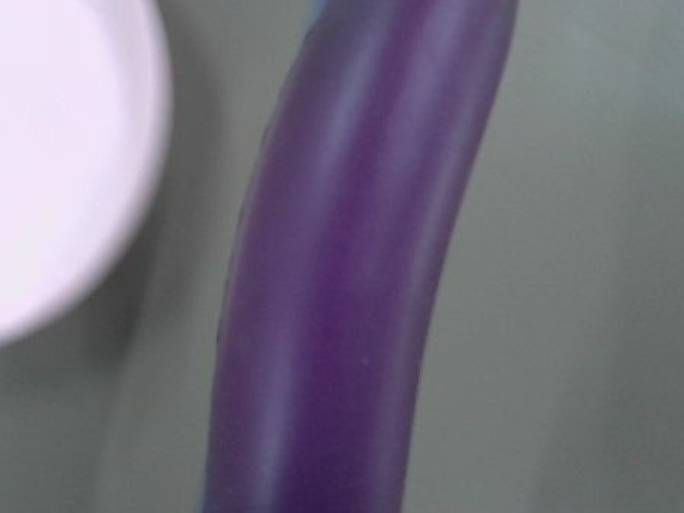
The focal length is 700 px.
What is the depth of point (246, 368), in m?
0.092
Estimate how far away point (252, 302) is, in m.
0.093
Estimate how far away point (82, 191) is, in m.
0.276
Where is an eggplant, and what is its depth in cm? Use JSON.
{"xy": [390, 87], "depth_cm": 8.8}
